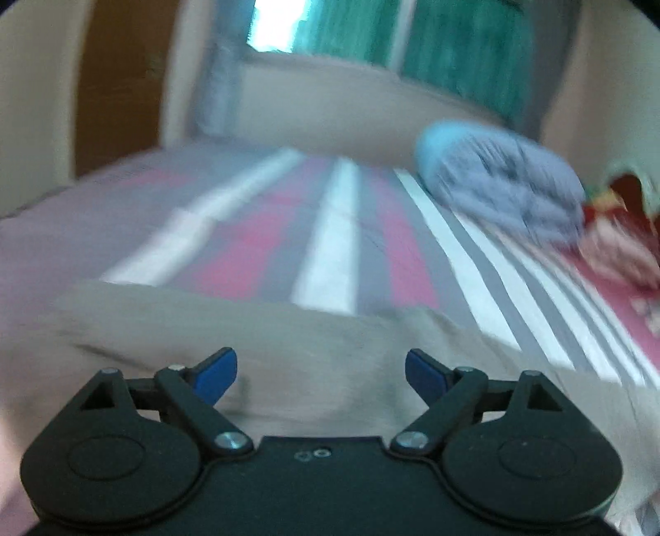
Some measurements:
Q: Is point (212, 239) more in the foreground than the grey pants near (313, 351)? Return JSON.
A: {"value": false}
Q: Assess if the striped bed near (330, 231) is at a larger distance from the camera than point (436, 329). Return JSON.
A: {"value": true}
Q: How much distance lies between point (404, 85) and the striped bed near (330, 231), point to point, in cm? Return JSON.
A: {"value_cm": 131.4}
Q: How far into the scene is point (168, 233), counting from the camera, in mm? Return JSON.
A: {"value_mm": 359}
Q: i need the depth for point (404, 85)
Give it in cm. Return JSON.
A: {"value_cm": 130.2}
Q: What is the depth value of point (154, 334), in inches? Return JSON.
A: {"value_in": 7.5}
